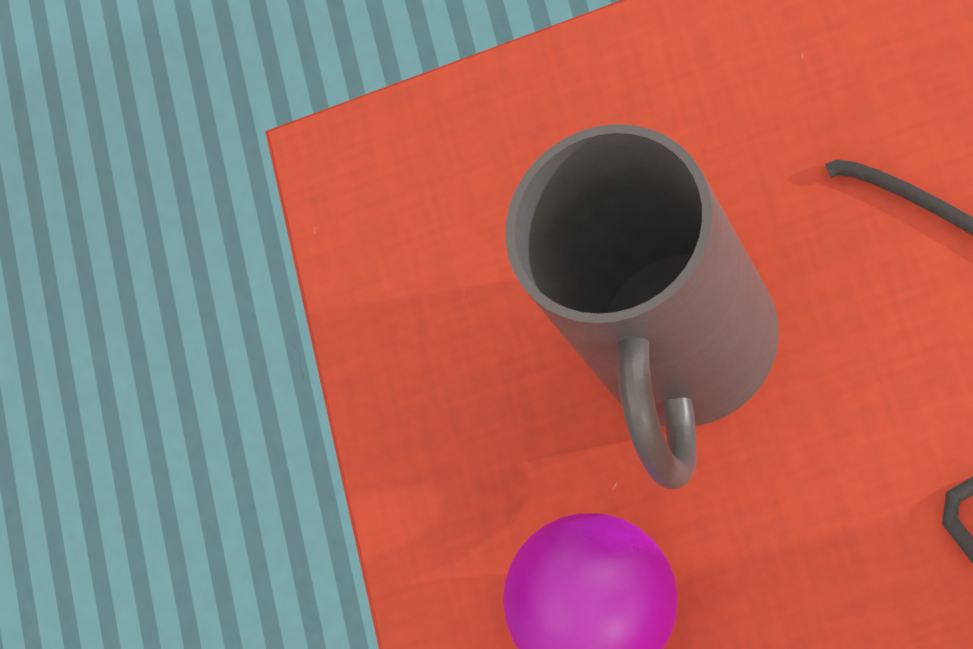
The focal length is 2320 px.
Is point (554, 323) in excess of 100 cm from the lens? no
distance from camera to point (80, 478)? about 158.3 cm
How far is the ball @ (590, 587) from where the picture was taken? about 72.9 cm
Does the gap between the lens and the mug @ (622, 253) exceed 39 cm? yes
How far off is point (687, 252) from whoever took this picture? about 81.1 cm
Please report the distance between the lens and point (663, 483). about 73.0 cm
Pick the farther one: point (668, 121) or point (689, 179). point (668, 121)
